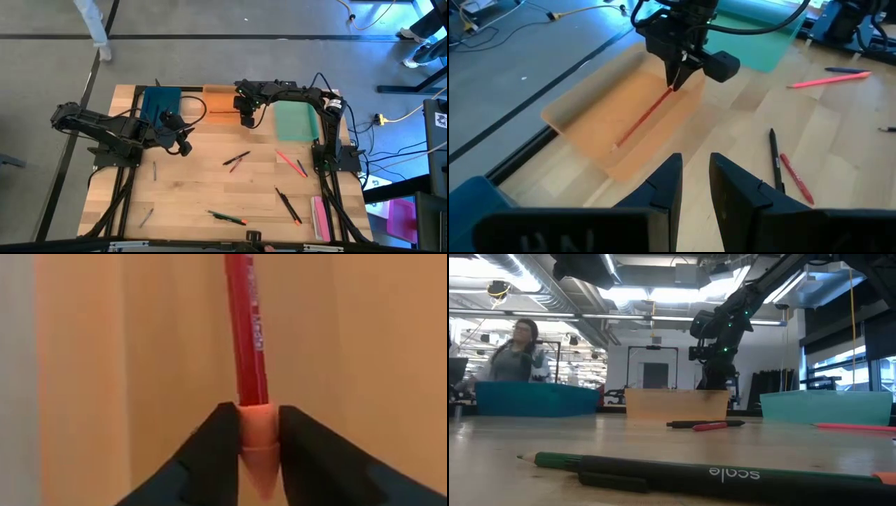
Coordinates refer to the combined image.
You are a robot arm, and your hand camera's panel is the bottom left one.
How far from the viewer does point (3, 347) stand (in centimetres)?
14.3

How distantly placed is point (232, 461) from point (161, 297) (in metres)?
0.081

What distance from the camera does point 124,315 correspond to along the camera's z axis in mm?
147

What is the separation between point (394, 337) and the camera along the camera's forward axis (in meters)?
0.160

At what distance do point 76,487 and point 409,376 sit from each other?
0.133 meters

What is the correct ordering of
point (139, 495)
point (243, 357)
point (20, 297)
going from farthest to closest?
point (20, 297) > point (243, 357) > point (139, 495)

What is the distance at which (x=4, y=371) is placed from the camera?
14.3cm

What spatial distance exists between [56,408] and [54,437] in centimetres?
1.0

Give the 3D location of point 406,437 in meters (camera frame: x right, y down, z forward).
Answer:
(0.072, 0.022, 0.162)

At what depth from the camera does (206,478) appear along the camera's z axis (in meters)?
0.069

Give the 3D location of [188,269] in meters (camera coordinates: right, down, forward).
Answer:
(-0.013, -0.041, 0.149)

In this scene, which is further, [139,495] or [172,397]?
[172,397]

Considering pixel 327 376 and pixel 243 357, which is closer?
pixel 243 357

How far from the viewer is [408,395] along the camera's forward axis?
0.162m

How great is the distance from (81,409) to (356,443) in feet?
0.342

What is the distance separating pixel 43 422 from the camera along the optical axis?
146 millimetres

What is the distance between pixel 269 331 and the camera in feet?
0.505
